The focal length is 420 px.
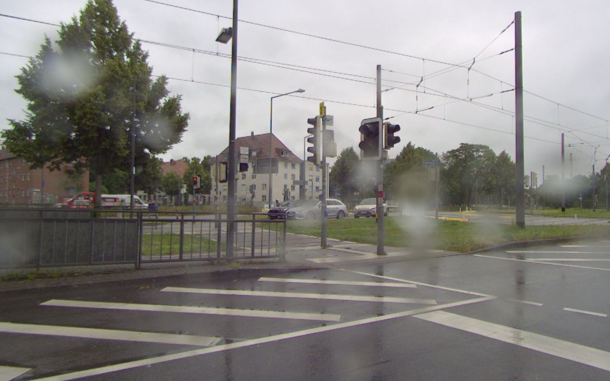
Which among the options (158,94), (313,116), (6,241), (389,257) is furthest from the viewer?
(158,94)

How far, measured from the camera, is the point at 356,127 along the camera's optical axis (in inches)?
391

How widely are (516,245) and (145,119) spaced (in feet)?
85.6

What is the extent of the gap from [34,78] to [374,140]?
2641 cm

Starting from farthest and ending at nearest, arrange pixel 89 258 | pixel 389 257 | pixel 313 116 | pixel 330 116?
1. pixel 330 116
2. pixel 313 116
3. pixel 389 257
4. pixel 89 258

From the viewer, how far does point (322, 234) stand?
1481cm

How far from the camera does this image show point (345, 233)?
14938 mm

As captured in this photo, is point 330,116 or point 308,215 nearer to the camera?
point 330,116

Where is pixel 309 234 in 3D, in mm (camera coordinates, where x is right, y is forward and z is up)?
(178, 15579, -1560)

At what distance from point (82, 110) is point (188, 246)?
1908 cm

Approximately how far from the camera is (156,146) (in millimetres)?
29567

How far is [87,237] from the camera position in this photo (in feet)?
22.2

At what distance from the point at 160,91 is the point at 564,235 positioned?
1034 inches

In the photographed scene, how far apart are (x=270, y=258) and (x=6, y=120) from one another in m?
25.9

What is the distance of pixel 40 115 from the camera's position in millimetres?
27566

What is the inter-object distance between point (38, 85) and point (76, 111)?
4.09 m

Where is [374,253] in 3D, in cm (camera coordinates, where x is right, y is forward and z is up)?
(160, 962, -139)

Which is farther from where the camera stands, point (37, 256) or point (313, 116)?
point (313, 116)

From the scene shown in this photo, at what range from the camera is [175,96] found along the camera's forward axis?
1209 inches

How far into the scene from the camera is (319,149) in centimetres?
1215

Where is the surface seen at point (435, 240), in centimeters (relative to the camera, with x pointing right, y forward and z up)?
(362, 1154, -133)

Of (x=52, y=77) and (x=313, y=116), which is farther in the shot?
(x=52, y=77)

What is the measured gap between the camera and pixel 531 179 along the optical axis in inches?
1397
